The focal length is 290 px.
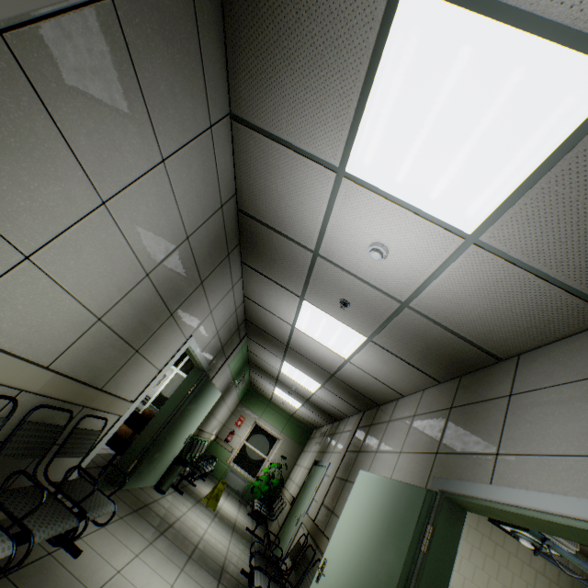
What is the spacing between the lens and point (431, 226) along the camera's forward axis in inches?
80.7

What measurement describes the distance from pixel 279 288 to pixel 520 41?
124 inches

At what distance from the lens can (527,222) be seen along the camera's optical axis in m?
1.69

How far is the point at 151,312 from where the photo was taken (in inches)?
110

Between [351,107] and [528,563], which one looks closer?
[351,107]

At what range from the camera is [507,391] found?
2.40 metres

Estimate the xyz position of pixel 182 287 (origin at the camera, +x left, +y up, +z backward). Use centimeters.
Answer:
(116, 7, -306)

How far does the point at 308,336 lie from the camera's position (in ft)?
15.5

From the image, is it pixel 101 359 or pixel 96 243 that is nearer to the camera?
pixel 96 243

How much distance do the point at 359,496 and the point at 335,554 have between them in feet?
1.94

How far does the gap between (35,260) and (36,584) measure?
2.38 metres

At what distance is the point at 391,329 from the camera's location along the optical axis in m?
3.27

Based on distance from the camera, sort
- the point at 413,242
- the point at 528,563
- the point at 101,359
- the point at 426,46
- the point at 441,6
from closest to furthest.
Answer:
the point at 441,6 → the point at 426,46 → the point at 413,242 → the point at 101,359 → the point at 528,563

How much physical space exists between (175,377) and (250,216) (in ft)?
22.2

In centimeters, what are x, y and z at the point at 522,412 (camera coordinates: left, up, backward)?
(-166, -86, -214)

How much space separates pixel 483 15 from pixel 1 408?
3324mm

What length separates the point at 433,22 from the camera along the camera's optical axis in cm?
130

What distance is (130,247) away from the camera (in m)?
2.12

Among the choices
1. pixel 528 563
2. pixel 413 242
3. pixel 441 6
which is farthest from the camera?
pixel 528 563

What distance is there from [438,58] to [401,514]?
10.7 ft

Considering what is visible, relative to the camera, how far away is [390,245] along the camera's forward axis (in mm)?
2377

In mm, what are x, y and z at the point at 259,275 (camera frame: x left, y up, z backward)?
(473, 259, -4039)
